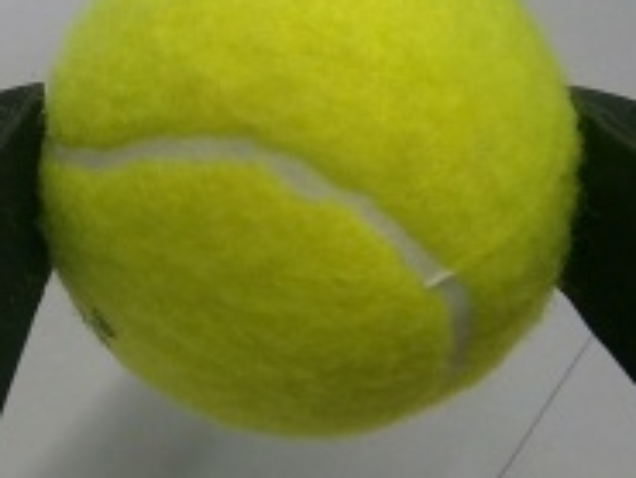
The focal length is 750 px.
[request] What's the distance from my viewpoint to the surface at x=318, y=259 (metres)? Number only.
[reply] 0.080
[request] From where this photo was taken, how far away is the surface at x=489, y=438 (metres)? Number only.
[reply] 0.175
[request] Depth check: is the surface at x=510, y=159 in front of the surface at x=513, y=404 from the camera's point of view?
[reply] yes
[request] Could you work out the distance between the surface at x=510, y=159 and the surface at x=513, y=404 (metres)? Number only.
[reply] 0.108
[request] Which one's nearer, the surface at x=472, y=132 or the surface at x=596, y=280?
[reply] surface at x=472, y=132
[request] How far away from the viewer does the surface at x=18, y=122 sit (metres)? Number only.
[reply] 0.092
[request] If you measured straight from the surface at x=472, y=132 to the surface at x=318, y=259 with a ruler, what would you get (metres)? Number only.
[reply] 0.022
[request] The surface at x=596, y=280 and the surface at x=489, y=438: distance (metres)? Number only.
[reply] 0.082
